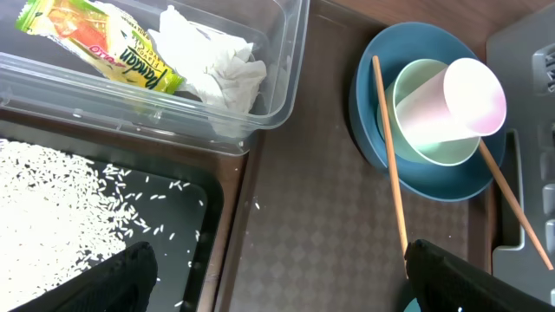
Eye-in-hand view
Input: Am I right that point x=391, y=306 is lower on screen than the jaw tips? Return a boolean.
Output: true
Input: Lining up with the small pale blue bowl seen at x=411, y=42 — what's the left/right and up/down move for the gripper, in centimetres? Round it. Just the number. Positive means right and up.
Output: (+16, +5)
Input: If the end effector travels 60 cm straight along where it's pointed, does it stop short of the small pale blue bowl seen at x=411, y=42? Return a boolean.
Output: false
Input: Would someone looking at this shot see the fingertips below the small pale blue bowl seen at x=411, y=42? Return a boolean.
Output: true
